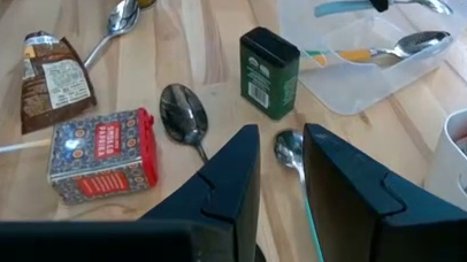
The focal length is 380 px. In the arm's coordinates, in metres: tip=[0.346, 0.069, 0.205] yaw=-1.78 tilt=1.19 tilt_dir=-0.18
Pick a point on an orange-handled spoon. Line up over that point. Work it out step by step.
Orange-handled spoon: pixel (397, 51)
Going straight down, the gripper lands: below the picture
Offset right in the picture ≈ 0.152 m
Offset up in the picture ≈ 0.291 m
Picture right, in the arm's axes = (cos(yaw), sin(yaw)) = (cos(-1.78), sin(-1.78)) = (-0.208, -0.978)
Picture up, in the arm's axes = (-sin(yaw), cos(yaw)) = (0.978, -0.208)
Move = offset right × picture right + offset up × picture up = 0.152 × (-0.208, -0.978) + 0.291 × (0.978, -0.208) = (0.253, -0.209) m
Target = tip + move = (0.346, 0.069) + (0.253, -0.209) = (0.599, -0.140) m
Distance to move = √(0.253² + (-0.209)²) = 0.328 m
Lined up already (within 0.02 m)? 0.328 ≥ 0.02, so no
